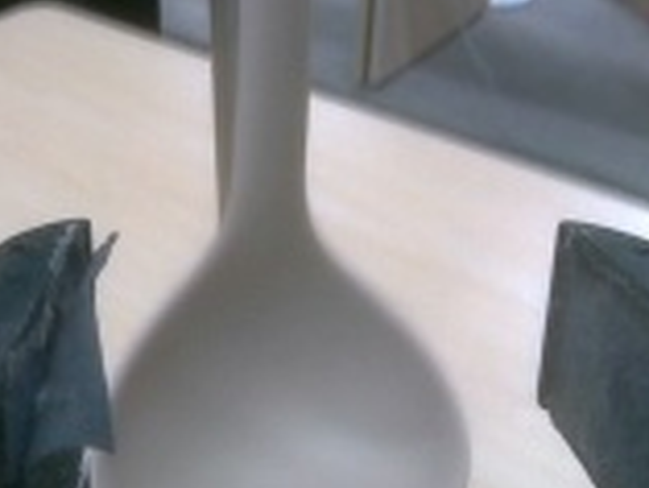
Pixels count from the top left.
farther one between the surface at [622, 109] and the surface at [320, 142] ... surface at [622, 109]
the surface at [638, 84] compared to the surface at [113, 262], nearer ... surface at [113, 262]
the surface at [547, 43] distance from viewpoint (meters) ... 2.42
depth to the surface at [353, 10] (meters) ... 2.40
